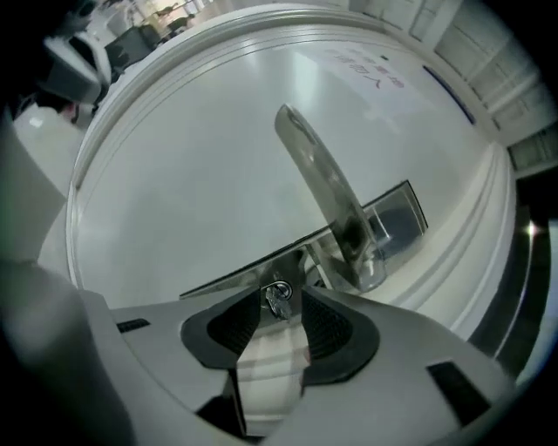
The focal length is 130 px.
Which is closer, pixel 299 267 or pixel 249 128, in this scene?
pixel 299 267

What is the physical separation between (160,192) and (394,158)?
33.1 centimetres

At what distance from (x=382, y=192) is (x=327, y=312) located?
0.456 ft

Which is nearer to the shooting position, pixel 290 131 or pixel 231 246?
pixel 290 131

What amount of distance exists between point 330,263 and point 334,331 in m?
0.061

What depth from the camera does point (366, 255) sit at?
0.063 meters

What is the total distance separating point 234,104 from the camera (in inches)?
6.26

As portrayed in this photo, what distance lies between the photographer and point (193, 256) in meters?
0.141

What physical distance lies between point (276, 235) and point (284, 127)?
0.318 ft

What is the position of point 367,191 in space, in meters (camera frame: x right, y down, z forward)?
(0.099, -0.034, 0.130)

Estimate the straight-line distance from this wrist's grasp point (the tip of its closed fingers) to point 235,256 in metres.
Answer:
0.052

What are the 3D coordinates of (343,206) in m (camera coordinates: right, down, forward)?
(0.034, -0.008, 0.066)

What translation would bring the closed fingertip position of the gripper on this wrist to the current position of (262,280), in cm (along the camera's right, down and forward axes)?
(-1.0, 0.6, 1.7)

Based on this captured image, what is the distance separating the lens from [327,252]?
117mm

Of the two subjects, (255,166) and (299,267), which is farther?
(255,166)

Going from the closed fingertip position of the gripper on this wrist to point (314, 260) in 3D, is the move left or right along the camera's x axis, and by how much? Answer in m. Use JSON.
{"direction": "right", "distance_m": 0.040}

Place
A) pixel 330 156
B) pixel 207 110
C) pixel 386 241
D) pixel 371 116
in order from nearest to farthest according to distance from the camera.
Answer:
pixel 330 156, pixel 386 241, pixel 371 116, pixel 207 110

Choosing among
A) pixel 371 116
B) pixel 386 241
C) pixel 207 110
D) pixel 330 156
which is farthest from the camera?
pixel 207 110

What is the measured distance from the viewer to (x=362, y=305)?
0.064m

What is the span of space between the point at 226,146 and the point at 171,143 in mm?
118

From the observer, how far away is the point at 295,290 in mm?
117

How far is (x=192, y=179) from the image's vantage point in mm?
152

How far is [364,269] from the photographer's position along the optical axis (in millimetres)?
64

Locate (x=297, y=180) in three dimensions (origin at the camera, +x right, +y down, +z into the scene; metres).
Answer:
(0.020, -0.044, 0.138)

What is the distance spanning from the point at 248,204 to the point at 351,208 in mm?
105

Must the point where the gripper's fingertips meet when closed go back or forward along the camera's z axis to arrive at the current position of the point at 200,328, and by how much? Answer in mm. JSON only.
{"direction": "back", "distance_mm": 61}

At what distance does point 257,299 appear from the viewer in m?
0.102
